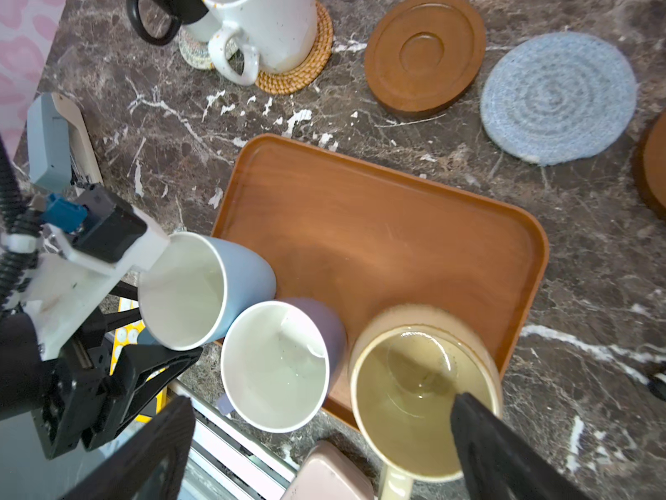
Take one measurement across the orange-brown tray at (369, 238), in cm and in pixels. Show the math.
Physical size ≈ 30.9 cm
Opposite edges: (218, 215), (529, 307)
Size in the image = √((529 - 218)² + (307 - 215)²) = 324 px
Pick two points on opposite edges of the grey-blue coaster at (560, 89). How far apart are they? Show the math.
Physical size ≈ 10.4 cm
Opposite edges: (545, 35), (571, 159)
Size in the image = √((571 - 545)² + (159 - 35)²) = 127 px
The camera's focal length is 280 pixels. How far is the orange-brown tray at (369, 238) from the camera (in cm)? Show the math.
Depth = focal length × physical size / size in the image = 280 × 30.9 / 324 = 26.7 cm
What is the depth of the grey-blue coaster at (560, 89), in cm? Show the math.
Depth = focal length × physical size / size in the image = 280 × 10.4 / 127 = 22.9 cm
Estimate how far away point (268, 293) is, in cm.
27.0
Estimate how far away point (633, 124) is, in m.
0.222
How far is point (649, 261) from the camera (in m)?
0.212
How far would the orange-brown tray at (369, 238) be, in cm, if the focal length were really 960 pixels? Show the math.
Depth = focal length × physical size / size in the image = 960 × 30.9 / 324 = 91.6 cm
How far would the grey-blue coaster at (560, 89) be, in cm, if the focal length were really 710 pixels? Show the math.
Depth = focal length × physical size / size in the image = 710 × 10.4 / 127 = 58.1 cm
